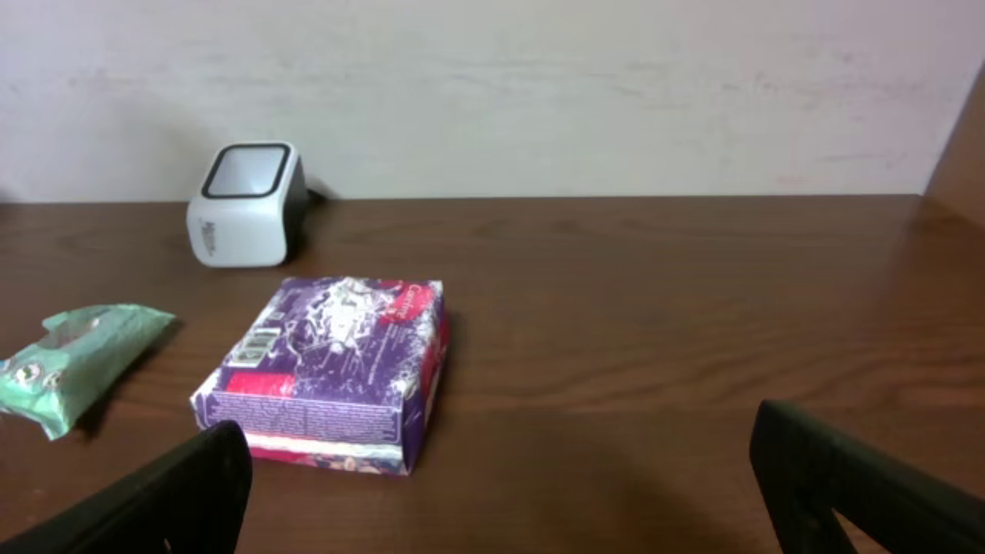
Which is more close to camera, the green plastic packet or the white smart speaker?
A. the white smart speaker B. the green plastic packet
B
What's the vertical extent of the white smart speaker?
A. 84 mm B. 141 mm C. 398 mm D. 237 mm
A
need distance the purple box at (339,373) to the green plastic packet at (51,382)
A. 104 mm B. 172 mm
B
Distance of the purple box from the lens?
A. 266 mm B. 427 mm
A
